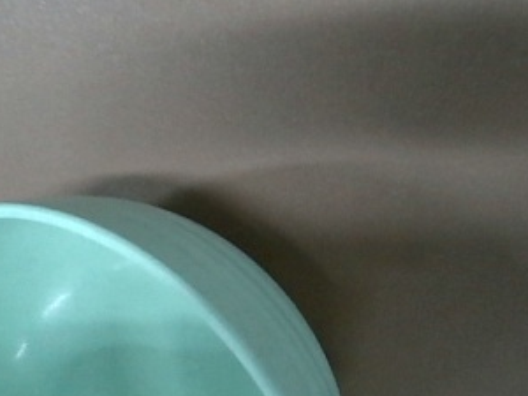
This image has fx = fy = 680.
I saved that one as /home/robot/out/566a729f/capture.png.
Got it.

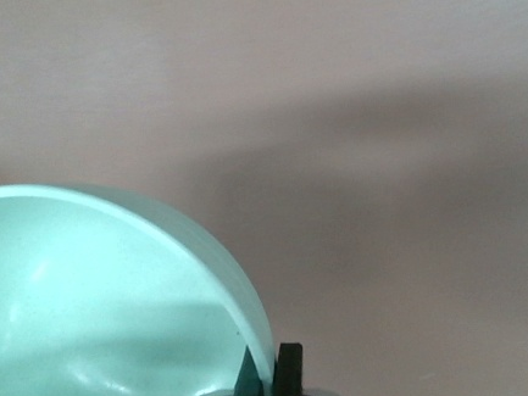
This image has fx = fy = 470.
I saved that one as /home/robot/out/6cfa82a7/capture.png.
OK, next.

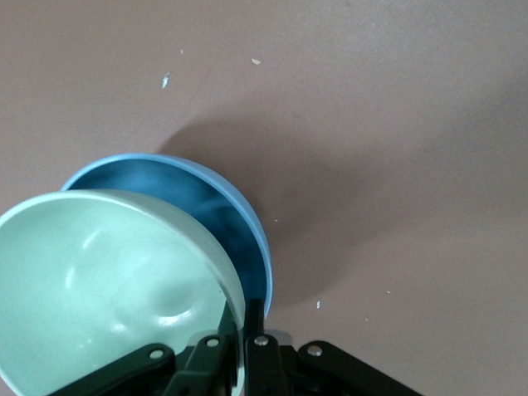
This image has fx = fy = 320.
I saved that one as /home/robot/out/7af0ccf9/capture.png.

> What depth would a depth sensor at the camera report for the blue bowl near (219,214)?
20.0 cm
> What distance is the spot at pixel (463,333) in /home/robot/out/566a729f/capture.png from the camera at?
16.8 cm
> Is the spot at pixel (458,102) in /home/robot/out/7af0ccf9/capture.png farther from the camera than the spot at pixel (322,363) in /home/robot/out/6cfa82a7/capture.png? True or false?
false
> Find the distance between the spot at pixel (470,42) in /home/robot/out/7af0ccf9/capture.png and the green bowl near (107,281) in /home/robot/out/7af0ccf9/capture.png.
23.6 cm
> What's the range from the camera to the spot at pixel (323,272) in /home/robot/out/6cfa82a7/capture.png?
33.1 cm
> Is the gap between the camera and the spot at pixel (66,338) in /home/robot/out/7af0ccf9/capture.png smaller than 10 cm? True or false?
false
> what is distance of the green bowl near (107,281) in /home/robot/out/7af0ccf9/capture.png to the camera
18.4 cm
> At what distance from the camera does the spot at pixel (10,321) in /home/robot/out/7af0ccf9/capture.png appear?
15.1 cm
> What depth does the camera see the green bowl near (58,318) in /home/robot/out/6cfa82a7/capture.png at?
19.0 cm
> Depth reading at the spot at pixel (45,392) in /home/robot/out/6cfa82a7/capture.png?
18.7 cm
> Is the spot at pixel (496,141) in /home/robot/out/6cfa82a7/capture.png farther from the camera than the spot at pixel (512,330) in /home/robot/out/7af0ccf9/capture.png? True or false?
true
